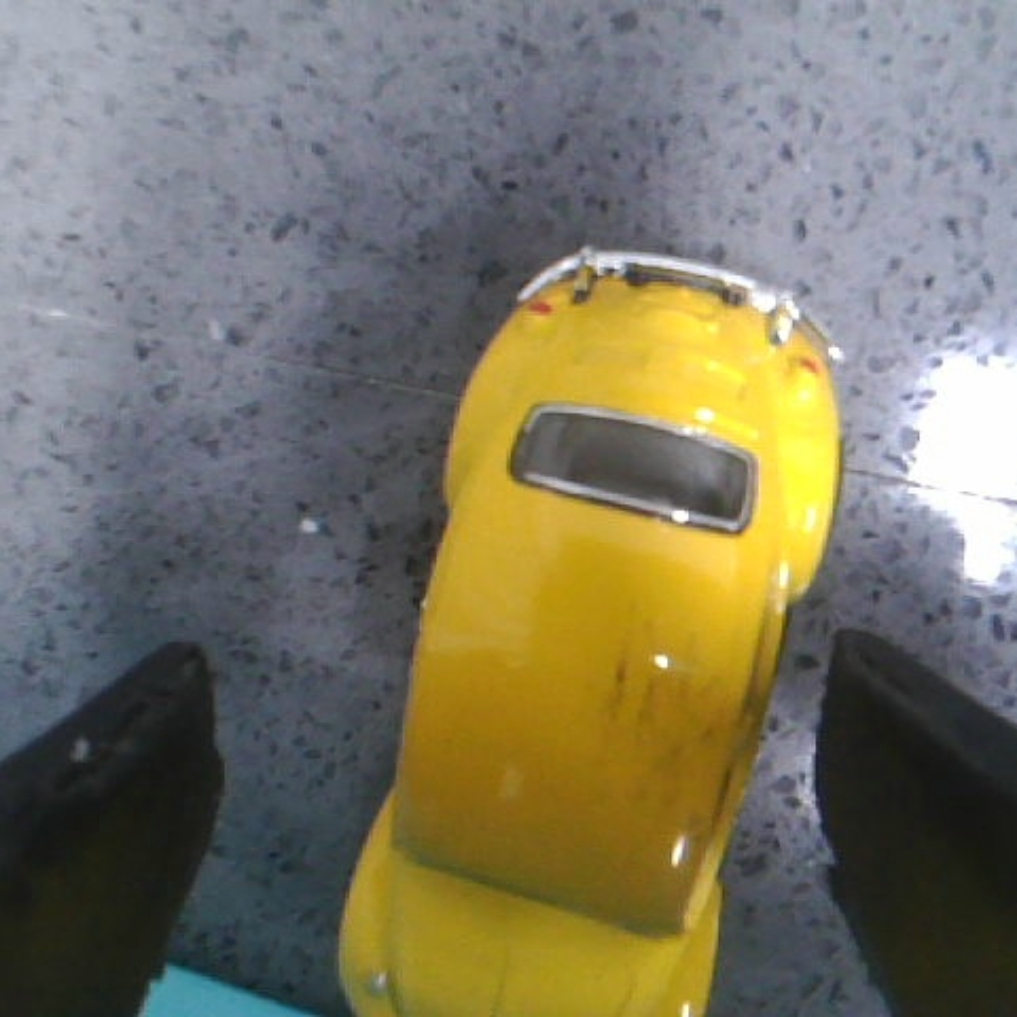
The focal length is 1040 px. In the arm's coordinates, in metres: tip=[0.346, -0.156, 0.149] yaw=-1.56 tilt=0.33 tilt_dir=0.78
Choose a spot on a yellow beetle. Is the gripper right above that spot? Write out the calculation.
Yellow beetle: pixel (600, 659)
Spot straight below the gripper: (504, 763)
Gap right in the image ≈ 0.011 m
Gap up in the image ≈ 0.016 m
Image right, in the arm's axes = (cos(yaw), sin(yaw)) = (cos(-1.56), sin(-1.56)) = (0.011, -1.000)
Image up, in the arm's axes = (-sin(yaw), cos(yaw)) = (1.000, 0.011)
Move = gap right * image right + gap up * image up = 0.011 * (0.011, -1.000) + 0.016 * (1.000, 0.011) = (0.016, -0.011) m
Target = tip + move = (0.346, -0.156) + (0.016, -0.011) = (0.362, -0.167) m
Length of the move = sqrt(0.016^2 + (-0.011)^2) = 0.019 m
Lined up (within 0.02 m)? 0.019 < 0.02, so yes
